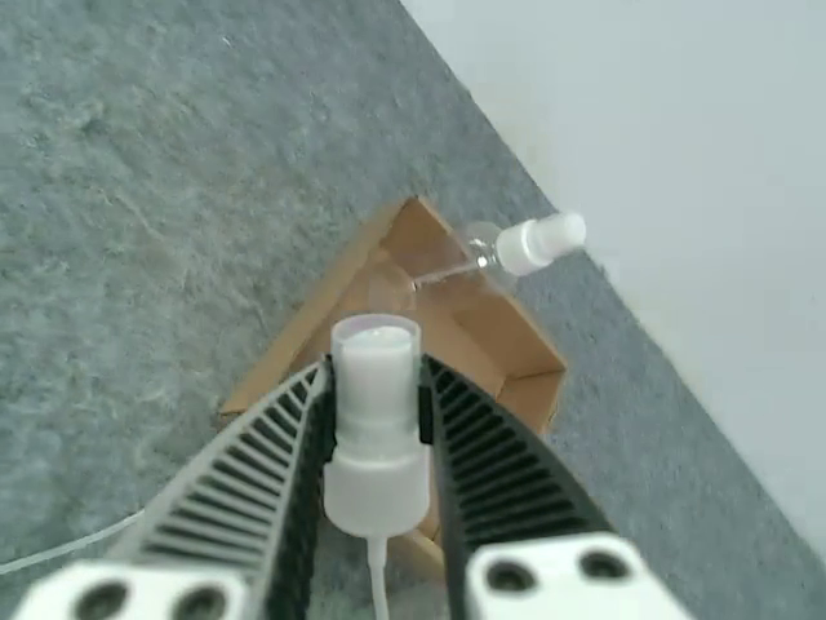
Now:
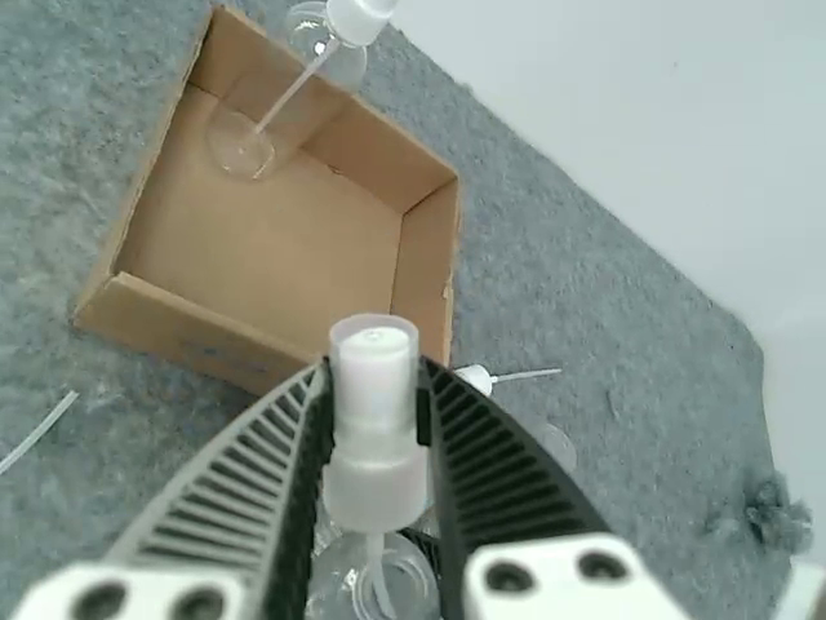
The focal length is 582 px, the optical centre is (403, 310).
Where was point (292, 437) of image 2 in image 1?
on the gripper
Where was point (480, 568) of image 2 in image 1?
on the gripper
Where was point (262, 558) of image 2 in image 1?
on the gripper
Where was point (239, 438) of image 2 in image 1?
on the gripper
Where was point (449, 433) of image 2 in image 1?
on the gripper
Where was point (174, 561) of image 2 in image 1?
on the gripper
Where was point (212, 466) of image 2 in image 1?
on the gripper
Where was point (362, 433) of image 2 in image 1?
moved
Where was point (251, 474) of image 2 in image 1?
on the gripper
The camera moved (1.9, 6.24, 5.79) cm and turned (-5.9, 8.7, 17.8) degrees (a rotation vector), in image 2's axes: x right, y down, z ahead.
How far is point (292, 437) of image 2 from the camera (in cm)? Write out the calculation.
In image 1: it moves with the camera, so can't triangulate
Estimated depth ~ 10.7 cm
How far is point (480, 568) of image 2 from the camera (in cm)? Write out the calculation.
In image 1: it moves with the camera, so can't triangulate
Estimated depth ~ 7.4 cm
